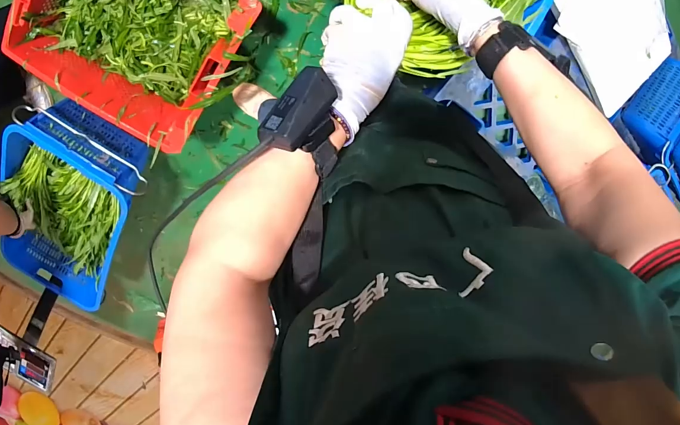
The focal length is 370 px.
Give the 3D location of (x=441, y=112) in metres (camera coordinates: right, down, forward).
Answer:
(0.140, -0.136, 0.475)

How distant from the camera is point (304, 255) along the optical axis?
31.4 centimetres

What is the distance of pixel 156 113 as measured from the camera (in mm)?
849

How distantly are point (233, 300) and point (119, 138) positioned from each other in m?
0.969

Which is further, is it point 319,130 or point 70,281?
point 70,281

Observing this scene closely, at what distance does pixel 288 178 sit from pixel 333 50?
0.141 metres

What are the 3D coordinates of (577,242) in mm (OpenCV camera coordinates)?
(139, 21, 182)

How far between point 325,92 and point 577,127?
0.209 m

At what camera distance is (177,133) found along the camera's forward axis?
0.789m

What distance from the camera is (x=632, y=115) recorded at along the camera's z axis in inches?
37.98

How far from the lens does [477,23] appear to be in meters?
0.287

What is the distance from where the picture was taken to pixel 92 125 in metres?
0.876

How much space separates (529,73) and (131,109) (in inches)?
35.35

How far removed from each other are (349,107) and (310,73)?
6.9cm

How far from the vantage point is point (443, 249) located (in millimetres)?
195

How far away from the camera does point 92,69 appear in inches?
31.08

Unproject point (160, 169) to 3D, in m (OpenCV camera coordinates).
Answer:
(-0.639, -0.137, 1.181)

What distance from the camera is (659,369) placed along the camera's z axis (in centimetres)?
10.7

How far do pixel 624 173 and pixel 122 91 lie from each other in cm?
104.7
